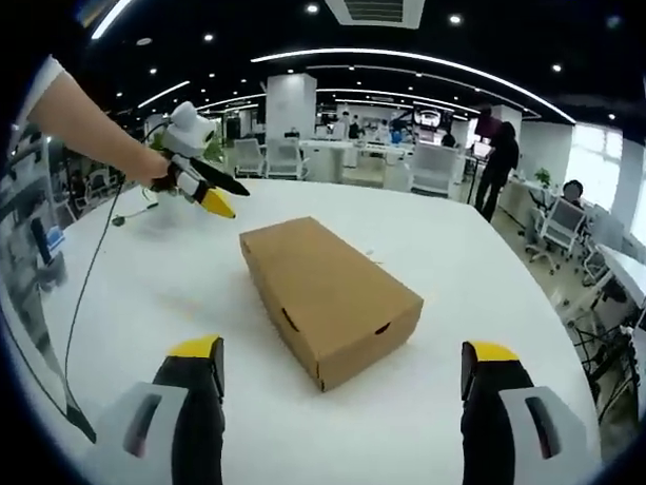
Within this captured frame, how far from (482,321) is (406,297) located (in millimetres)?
214

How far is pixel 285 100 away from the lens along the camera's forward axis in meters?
4.488

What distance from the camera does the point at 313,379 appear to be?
9.38 inches

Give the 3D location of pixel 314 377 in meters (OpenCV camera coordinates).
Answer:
(-0.012, 0.158, 0.226)

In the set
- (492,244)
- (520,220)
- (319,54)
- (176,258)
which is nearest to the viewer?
(176,258)

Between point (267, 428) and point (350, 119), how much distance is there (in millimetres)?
6262

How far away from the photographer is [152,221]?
680 mm

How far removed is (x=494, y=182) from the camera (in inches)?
87.30

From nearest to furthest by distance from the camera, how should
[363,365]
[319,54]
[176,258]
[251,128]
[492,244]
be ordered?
[363,365] < [176,258] < [492,244] < [319,54] < [251,128]

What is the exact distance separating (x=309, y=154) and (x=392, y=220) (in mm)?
2617

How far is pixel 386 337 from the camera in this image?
237 mm

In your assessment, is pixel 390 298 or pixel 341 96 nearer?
pixel 390 298

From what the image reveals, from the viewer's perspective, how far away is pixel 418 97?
187.99 inches

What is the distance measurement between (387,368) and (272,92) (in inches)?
226.95

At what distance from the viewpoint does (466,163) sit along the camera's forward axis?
14.342 ft

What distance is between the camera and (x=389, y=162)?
2.783 m

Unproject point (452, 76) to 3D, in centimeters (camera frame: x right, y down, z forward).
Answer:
(275.6, -365.7, 320.4)

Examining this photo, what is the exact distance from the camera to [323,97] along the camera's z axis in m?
5.160

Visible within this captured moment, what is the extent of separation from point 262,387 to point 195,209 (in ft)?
2.488

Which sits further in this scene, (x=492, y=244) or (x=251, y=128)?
(x=251, y=128)

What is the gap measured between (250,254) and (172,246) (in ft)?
1.196

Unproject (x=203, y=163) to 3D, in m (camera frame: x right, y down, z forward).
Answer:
(-0.204, -0.133, 0.323)
